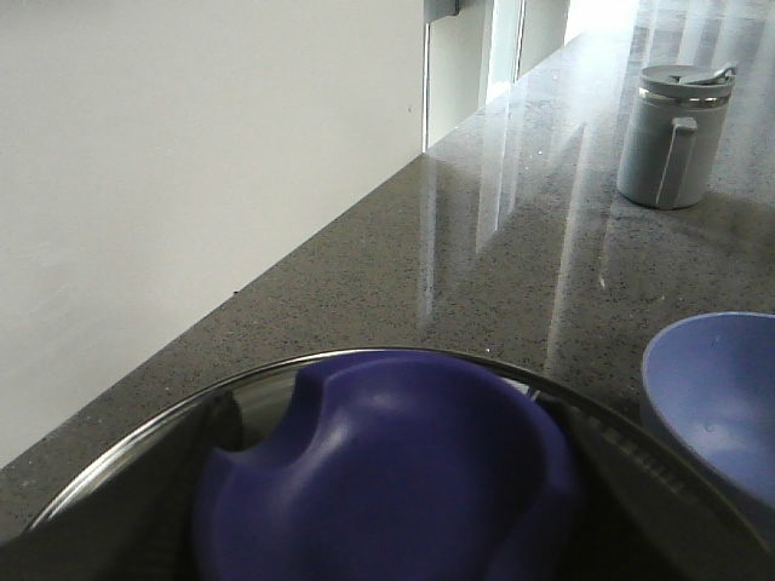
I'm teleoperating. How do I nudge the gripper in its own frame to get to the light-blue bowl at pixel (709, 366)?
19.6 cm to the right, 11.1 cm down, 21.8 cm forward
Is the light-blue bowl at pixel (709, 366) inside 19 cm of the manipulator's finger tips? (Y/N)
N
